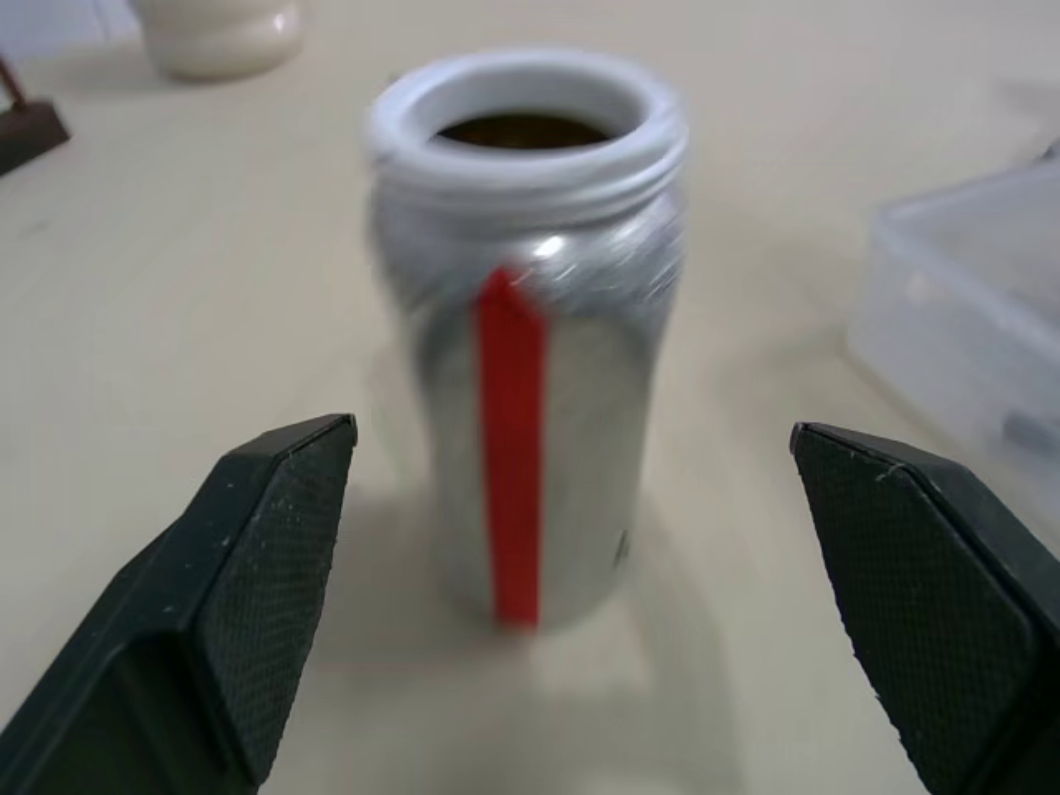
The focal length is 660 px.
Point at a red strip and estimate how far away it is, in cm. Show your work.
Pixel: (510, 448)
Opposite edges: (482, 448), (542, 448)
Size in the image = 542 - 482 = 60 px
Physical size ≈ 1.1 cm
Depth = focal length × physical size / size in the image = 660 × 1.1 / 60 = 12.1 cm
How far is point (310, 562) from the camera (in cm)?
8.1
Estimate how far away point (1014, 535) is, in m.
0.065
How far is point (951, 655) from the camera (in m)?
0.066
